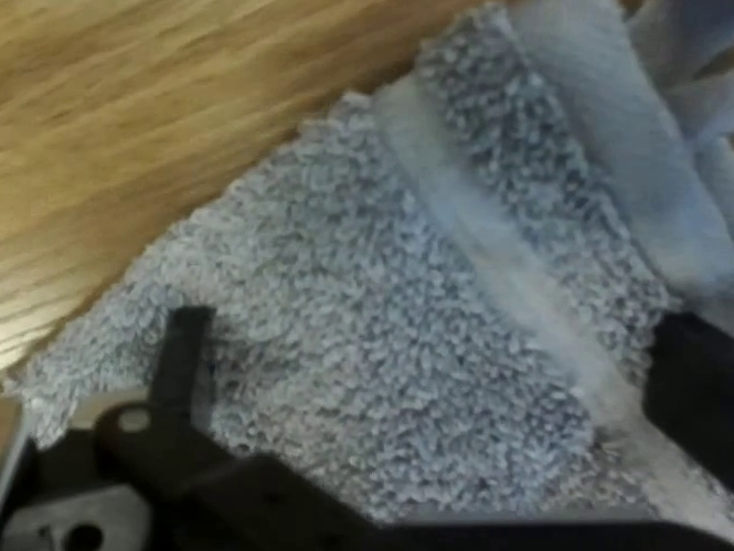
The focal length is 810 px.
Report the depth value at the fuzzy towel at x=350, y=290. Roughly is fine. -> In this image, the depth of the fuzzy towel at x=350, y=290 is roughly 159 mm.
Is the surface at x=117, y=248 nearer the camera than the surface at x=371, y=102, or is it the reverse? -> Between the surface at x=117, y=248 and the surface at x=371, y=102, the lens is nearest to the surface at x=371, y=102.
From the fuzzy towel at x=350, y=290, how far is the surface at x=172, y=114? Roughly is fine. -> Measured point to point, the fuzzy towel at x=350, y=290 and the surface at x=172, y=114 are 51 mm apart.
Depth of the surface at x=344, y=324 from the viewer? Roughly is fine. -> Looking through the camera, the surface at x=344, y=324 is about 161 mm away.
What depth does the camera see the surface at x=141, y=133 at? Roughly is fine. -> The surface at x=141, y=133 appears at a camera distance of 162 mm.
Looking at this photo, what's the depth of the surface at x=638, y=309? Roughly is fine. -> Seen from the camera, the surface at x=638, y=309 lies at a depth of 154 mm.
